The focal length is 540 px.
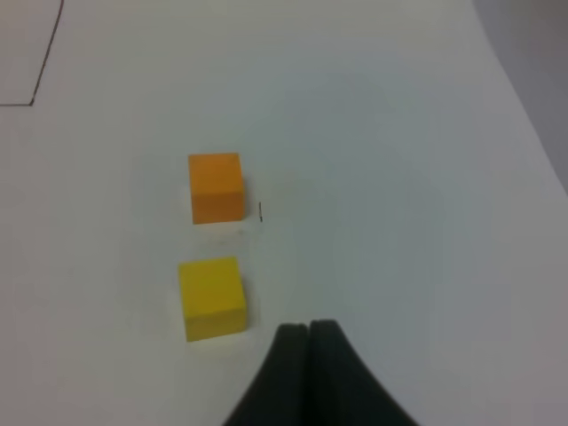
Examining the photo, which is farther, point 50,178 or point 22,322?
point 50,178

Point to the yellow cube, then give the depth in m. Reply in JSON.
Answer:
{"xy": [211, 297], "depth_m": 0.361}

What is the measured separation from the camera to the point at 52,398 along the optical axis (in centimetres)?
34.9

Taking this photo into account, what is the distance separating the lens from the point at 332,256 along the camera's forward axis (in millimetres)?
441

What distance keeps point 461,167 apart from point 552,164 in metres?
0.101

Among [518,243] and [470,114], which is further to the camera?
[470,114]

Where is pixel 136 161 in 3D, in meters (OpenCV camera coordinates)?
(-0.133, -0.047, 0.481)

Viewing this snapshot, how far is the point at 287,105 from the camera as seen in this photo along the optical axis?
55.1 cm

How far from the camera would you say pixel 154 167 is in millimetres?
479

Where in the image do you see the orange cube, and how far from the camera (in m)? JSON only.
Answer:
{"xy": [216, 186], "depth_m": 0.416}

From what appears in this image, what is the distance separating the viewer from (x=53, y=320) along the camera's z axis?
1.248 feet

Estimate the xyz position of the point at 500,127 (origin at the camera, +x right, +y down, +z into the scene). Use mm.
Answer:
(224, -90, 567)

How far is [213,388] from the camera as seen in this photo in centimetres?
36.3

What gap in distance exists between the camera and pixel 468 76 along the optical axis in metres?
0.616

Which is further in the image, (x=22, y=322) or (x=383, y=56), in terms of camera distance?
(x=383, y=56)

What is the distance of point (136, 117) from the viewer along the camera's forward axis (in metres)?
0.515

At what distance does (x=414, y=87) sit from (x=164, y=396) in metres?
0.413

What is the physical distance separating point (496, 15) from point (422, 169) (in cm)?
28.3

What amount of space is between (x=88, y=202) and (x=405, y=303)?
0.268 m
